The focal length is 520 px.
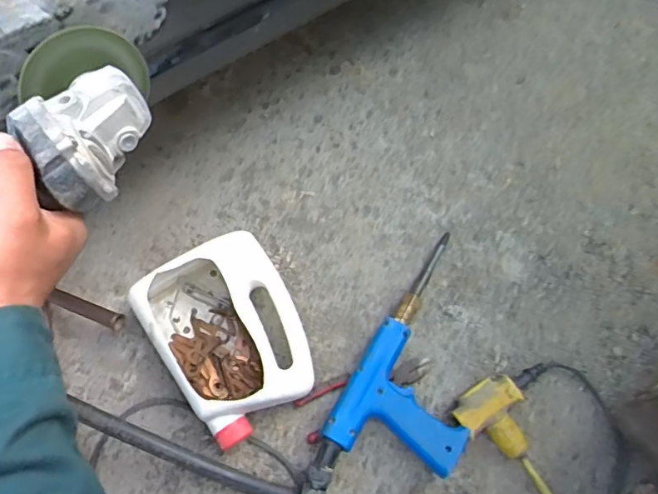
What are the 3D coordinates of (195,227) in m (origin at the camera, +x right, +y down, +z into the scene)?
(-0.199, -0.030, 0.769)

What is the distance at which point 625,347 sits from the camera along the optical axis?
0.71 m

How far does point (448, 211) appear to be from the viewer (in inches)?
30.50

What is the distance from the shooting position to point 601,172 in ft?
2.63

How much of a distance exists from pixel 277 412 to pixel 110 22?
48.3cm

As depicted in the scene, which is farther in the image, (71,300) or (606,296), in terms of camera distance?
(606,296)

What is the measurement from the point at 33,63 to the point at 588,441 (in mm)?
713

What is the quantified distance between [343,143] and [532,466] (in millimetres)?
521

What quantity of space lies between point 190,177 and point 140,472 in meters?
0.42

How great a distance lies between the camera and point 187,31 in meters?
0.47

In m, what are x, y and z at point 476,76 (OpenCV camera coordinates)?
(0.247, -0.286, 0.876)

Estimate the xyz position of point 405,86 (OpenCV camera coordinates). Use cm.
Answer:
(12.7, -26.7, 86.3)

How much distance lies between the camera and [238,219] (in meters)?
0.77

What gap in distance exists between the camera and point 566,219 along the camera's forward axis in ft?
2.52

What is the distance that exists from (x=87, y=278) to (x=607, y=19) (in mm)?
957

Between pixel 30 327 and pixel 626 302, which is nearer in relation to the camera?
pixel 30 327

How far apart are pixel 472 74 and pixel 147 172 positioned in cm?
55.7

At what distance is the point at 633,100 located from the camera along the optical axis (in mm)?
851

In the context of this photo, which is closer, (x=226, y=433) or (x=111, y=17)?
(x=111, y=17)

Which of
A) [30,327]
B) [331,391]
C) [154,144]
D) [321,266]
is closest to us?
[30,327]

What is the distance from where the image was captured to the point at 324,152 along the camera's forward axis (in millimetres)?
815

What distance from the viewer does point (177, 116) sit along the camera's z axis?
0.84 m

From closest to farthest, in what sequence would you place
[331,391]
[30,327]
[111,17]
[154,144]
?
[30,327] < [111,17] < [331,391] < [154,144]
